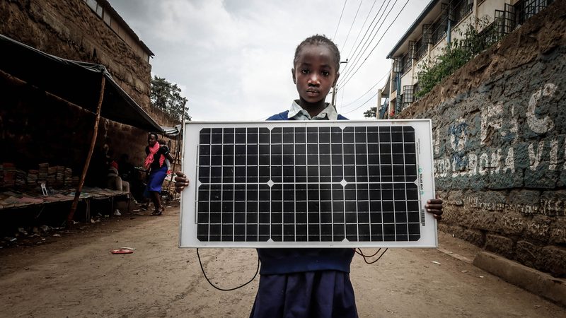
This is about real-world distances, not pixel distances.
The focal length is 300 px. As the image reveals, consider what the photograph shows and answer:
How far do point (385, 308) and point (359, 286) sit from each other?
529 mm

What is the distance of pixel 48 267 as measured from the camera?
12.2ft

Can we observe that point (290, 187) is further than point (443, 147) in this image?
No

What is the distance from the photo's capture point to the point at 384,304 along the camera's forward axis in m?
2.92

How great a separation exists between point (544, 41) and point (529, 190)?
1.80 meters

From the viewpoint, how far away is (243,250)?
490 centimetres

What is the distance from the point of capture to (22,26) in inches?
224

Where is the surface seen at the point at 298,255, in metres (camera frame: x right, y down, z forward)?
(0.08, 0.49, 1.51)

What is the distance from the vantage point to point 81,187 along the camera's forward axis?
229 inches

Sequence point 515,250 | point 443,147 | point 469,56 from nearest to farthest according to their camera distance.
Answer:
point 515,250
point 443,147
point 469,56

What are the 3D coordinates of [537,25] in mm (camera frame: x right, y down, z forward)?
(3163, -1667, 3727)

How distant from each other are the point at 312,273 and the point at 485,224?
14.4 feet

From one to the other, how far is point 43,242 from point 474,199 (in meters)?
7.28

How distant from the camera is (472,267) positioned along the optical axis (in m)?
4.20

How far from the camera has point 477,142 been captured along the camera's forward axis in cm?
490

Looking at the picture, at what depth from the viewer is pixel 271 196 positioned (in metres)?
1.50

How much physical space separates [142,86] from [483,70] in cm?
1184

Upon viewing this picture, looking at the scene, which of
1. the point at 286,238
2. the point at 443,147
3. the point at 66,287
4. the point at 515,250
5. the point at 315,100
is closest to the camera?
the point at 286,238

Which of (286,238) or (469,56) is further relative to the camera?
(469,56)

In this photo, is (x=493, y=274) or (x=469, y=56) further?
(x=469, y=56)

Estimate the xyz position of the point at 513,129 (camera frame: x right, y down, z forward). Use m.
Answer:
(3.09, -0.39, 4.02)

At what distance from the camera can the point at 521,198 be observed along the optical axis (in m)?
3.86

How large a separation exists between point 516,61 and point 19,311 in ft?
20.3
